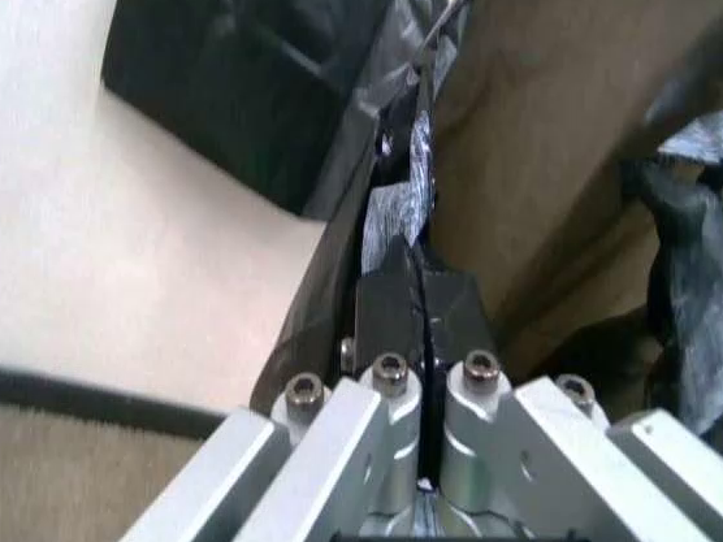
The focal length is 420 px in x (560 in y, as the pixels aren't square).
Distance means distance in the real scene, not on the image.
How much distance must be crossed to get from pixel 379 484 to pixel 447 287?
0.046 metres

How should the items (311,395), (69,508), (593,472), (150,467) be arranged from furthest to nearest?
(150,467) → (69,508) → (311,395) → (593,472)

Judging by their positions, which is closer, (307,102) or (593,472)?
(593,472)

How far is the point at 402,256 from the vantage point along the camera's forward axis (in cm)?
13.1

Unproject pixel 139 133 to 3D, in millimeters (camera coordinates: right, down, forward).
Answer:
(-239, -112, 458)

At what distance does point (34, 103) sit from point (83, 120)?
1.62 inches

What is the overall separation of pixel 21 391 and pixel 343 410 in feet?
2.238

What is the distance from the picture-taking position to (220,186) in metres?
0.516

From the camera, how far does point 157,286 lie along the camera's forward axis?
561 mm

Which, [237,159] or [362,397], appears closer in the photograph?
[362,397]

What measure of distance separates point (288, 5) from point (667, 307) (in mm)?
347

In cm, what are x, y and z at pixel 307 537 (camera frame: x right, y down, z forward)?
(-0.7, 2.8, 5.9)

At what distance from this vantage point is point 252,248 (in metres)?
0.573

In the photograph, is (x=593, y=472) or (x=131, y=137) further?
(x=131, y=137)

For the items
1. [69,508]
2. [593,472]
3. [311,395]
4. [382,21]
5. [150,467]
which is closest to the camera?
[593,472]

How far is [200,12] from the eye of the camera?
0.386 meters

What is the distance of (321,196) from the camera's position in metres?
0.470

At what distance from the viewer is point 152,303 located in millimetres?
573

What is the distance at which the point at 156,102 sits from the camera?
41.9 cm

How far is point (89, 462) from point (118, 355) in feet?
0.400

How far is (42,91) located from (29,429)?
0.364m

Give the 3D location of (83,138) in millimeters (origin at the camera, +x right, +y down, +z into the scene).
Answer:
(-291, -105, 445)

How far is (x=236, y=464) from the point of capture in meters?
0.071
